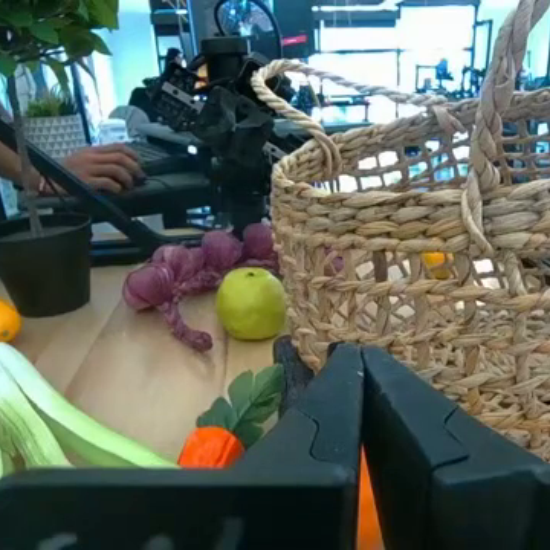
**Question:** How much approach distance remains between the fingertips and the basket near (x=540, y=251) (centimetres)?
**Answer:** Along the gripper's pointing direction, the basket near (x=540, y=251) lies ahead of the fingertips by 10.9cm.

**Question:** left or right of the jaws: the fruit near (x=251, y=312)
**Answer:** To reach the fruit near (x=251, y=312), the hand has to go left.

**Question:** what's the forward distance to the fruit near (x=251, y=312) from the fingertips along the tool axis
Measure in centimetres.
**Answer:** Ignoring sideways offset, the fruit near (x=251, y=312) is ahead of the fingertips along the gripper's axis by 35.2cm.

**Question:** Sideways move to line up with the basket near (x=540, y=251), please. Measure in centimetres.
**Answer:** The arm's lateral step to align the jaws with the basket near (x=540, y=251) is 8.7cm right.

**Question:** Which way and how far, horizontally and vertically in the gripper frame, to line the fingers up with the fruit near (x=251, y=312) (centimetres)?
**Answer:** The alignment correction needed for the fruit near (x=251, y=312) in the tool frame is 7.4cm left and 14.9cm down.

